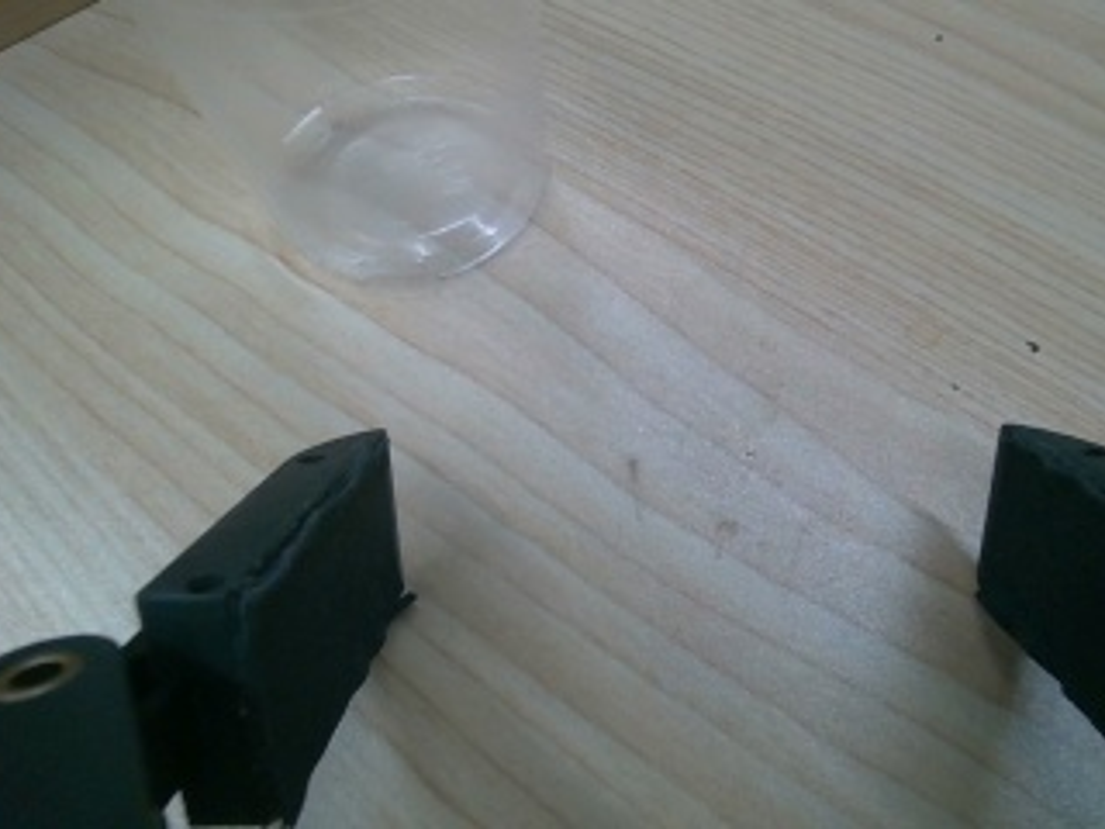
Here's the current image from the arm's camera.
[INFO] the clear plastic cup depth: 14.2 cm
